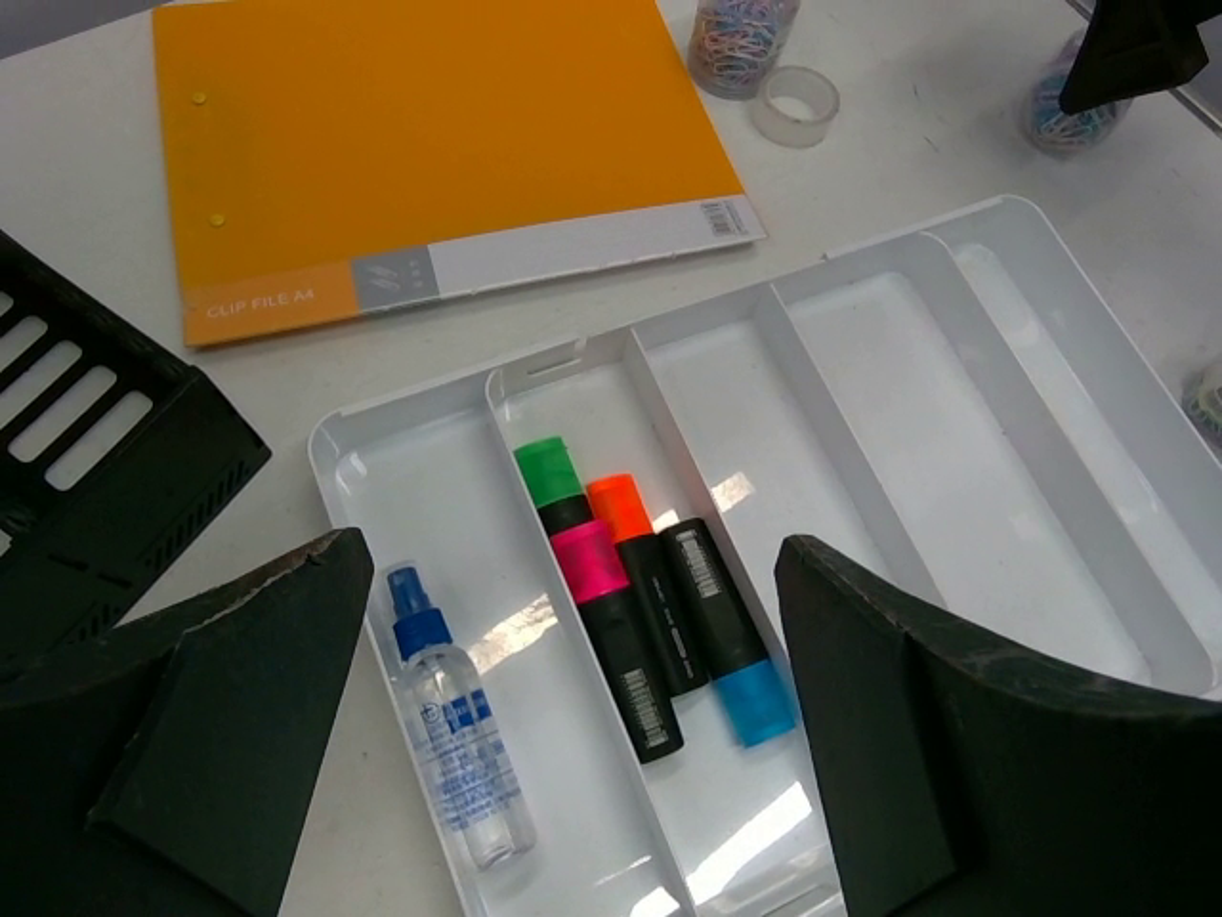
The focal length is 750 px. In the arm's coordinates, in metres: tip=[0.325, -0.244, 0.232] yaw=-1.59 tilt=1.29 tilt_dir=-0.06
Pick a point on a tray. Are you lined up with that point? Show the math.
Tray: pixel (930, 402)
Going straight down, the gripper lands at: (533, 684)
Error right in the image: about 0.213 m
Error up in the image: about 0.152 m
Image right, in the arm's axes = (cos(yaw), sin(yaw)) = (cos(-1.59), sin(-1.59)) = (-0.019, -1.000)
Image up, in the arm's axes = (-sin(yaw), cos(yaw)) = (1.000, -0.019)
Move = error right * image right + error up * image up = 0.213 * (-0.019, -1.000) + 0.152 * (1.000, -0.019) = (0.148, -0.216) m
Target = tip + move = (0.325, -0.244) + (0.148, -0.216) = (0.473, -0.460) m
Length of the move = sqrt(0.148^2 + (-0.216)^2) = 0.262 m
Lined up (within 0.02 m)? 0.262 >= 0.02, so no
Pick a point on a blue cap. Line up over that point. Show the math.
Blue cap: pixel (753, 696)
Going straight down, the gripper lands at: (533, 684)
Error right in the image: about 0.097 m
Error up in the image: about -0.006 m
Image right, in the arm's axes = (cos(yaw), sin(yaw)) = (cos(-1.59), sin(-1.59)) = (-0.019, -1.000)
Image up, in the arm's axes = (-sin(yaw), cos(yaw)) = (1.000, -0.019)
Move = error right * image right + error up * image up = 0.097 * (-0.019, -1.000) + (-0.006) * (1.000, -0.019) = (-0.008, -0.097) m
Target = tip + move = (0.325, -0.244) + (-0.008, -0.097) = (0.317, -0.341) m
Length of the move = sqrt((-0.008)^2 + (-0.097)^2) = 0.097 m
Lined up already (within 0.02 m)? 0.097 >= 0.02, so no
